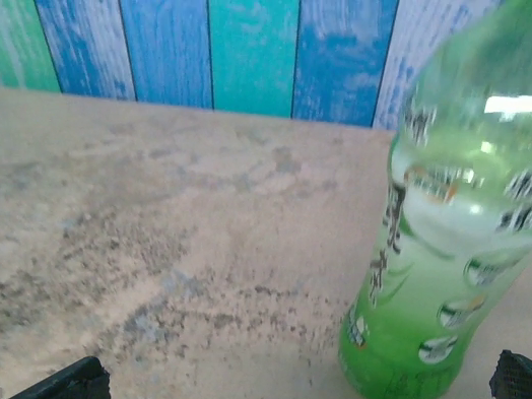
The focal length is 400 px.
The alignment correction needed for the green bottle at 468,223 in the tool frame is 5 cm right and 2 cm up.
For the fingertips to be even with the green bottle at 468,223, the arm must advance 4 cm.
